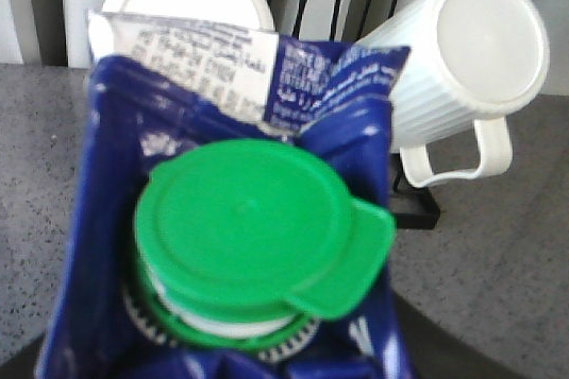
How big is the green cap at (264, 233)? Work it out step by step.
True size ≈ 3.5 cm
Opposite edges: (135, 220), (390, 247)
Size in pixels = √((390 - 135)² + (247 - 220)²) = 256 px
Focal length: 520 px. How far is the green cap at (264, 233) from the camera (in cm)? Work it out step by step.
Depth = focal length · true size / size in pixels = 520 · 3.5 / 256 = 7.1 cm
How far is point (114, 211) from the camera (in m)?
0.074
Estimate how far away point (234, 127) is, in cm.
8.7
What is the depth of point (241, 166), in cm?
7.8
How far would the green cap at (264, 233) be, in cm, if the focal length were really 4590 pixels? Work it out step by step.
Depth = focal length · true size / size in pixels = 4590 · 3.5 / 256 = 62.8 cm
